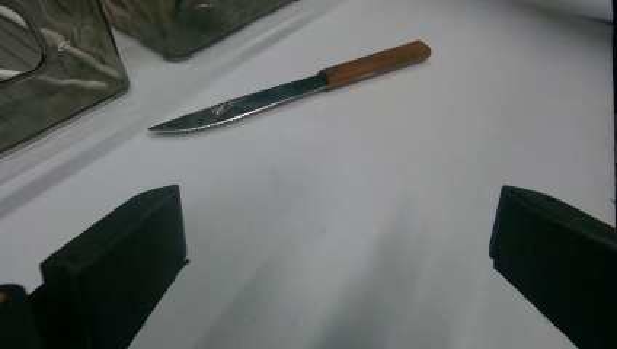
> Quick check: how far is the knife at [291, 87] from the surface at [610, 194]?
[A] 8.0 in
[B] 12.8 in
A
> Give the depth of the knife at [291, 87] relative to the camera.
[A] 7.9 in
[B] 11.4 in
A
> Tell me how far into the scene the surface at [351, 137] sits, measured from the camera.
[A] 7.4 in
[B] 3.9 in
A
> Between the surface at [109, 102] and the surface at [125, 211], which is further from where the shot was taken?
[A] the surface at [125, 211]
[B] the surface at [109, 102]
B
> Estimate the depth separation of the surface at [299, 169] relative to the surface at [291, 230].
0.9 in.
> What's the range from the camera to the surface at [115, 57]?
[A] 6.6 in
[B] 23.2 in
[C] 12.4 in
A
